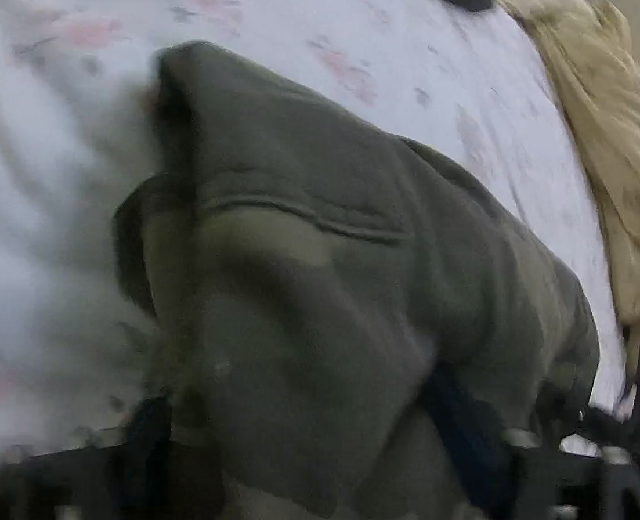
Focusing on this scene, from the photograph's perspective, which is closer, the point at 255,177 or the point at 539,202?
the point at 255,177

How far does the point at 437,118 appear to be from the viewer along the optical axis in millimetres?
258

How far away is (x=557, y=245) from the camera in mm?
388

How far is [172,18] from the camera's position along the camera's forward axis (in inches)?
5.18

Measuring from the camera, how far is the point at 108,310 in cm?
10.2

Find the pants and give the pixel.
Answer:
(325, 321)

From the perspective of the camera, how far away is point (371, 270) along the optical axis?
94 millimetres

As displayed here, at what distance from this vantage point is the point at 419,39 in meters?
0.28

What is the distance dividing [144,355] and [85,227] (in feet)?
0.16

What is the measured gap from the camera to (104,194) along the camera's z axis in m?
0.11

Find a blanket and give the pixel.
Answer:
[626, 134]

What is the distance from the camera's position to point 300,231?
0.279 ft

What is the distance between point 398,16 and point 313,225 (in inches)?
11.41

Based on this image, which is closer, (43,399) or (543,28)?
(43,399)

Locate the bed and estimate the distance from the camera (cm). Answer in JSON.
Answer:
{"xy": [22, 147], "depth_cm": 8.7}

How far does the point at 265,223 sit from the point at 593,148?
827 mm

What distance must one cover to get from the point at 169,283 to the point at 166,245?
1.1cm

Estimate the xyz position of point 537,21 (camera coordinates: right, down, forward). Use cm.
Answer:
(53.1, -59.4, 60.1)

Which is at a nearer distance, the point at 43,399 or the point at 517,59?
the point at 43,399

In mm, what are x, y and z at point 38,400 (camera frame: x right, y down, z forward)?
(-90, 44, 80)
